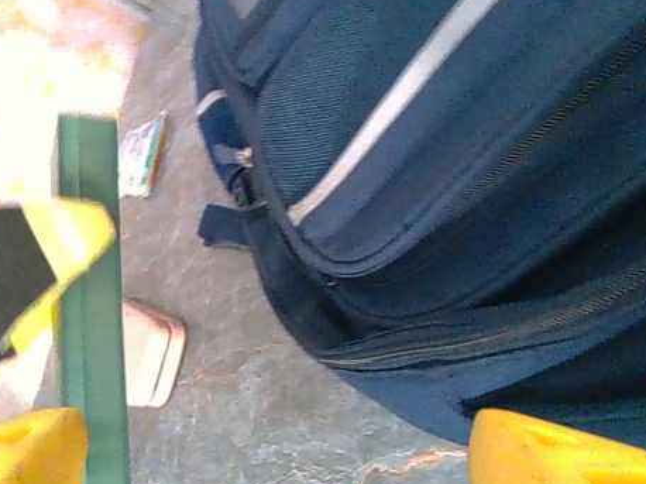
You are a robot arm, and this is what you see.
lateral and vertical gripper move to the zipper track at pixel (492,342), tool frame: 2.6 inches right / 1.3 inches down
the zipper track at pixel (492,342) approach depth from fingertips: 2.7 inches
